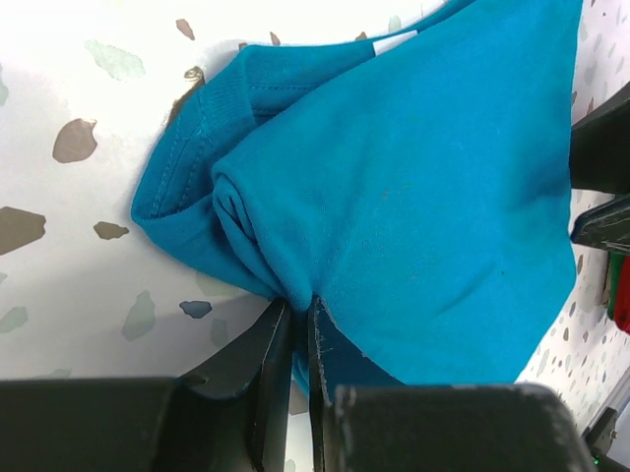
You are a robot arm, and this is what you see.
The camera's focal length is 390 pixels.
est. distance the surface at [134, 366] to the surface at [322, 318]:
6.2 cm
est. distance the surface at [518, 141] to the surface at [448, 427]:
20.9 cm
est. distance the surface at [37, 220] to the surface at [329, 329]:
8.2 cm
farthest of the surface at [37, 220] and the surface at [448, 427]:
the surface at [37, 220]
